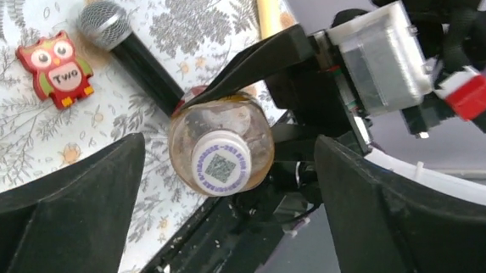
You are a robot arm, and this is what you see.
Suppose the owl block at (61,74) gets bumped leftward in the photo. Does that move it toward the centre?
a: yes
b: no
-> b
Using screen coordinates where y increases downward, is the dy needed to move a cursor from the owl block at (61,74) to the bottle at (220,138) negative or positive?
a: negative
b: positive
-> b
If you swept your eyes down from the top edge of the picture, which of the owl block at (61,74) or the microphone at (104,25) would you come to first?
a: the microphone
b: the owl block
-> a
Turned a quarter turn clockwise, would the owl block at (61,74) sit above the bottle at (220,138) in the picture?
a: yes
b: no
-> a
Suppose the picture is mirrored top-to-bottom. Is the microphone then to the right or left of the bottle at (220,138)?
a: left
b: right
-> a
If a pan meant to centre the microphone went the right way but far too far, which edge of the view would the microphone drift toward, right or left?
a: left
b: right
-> b
